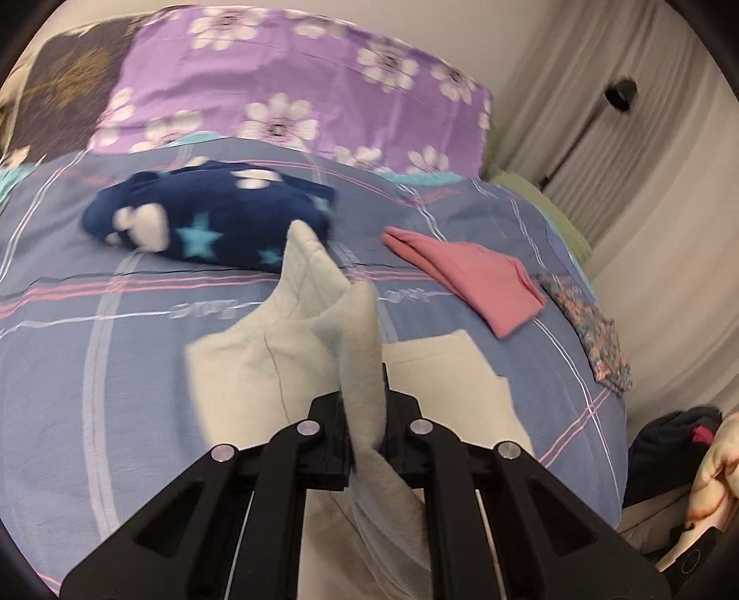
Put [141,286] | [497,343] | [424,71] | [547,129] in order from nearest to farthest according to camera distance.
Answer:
[141,286]
[497,343]
[424,71]
[547,129]

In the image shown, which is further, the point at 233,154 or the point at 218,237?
the point at 233,154

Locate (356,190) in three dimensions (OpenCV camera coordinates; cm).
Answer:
(-2.3, -24.4, 60.2)

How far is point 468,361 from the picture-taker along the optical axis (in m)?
0.318

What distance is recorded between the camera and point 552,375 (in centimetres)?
35.9

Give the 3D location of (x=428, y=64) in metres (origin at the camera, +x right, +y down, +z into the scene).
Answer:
(0.244, -0.928, 0.818)

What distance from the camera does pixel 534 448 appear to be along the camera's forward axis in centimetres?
27.3

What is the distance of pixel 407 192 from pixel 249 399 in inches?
27.34

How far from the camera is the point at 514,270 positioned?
19.34 inches

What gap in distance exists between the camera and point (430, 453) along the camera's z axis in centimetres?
6.8

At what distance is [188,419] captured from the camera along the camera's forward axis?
18.1cm

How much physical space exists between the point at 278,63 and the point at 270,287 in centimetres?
80.8

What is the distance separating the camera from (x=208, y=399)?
19.6 cm

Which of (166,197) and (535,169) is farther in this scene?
(535,169)

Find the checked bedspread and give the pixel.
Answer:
(115,369)

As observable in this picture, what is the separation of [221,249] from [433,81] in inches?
42.43

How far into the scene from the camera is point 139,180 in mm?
270

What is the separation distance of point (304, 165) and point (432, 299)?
1.329 feet
